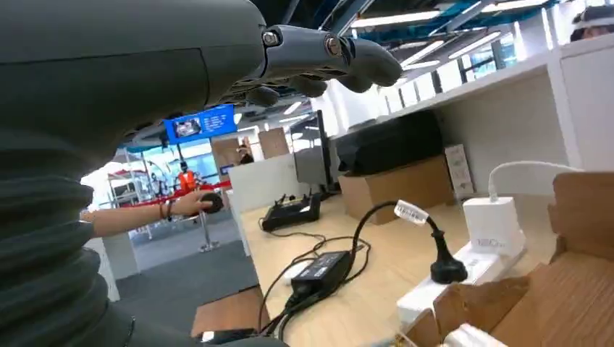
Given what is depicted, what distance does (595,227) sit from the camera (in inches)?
7.81

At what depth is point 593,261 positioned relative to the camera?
0.661 feet

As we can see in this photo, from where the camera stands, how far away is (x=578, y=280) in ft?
0.65

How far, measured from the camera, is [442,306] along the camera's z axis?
0.635ft

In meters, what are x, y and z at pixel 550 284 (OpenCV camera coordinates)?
(0.160, 0.073, 0.205)

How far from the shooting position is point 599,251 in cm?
20.0

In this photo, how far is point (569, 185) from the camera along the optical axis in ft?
0.67

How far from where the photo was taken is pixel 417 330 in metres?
0.18

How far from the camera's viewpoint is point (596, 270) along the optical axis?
7.68 inches

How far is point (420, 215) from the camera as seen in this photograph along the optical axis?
316 mm
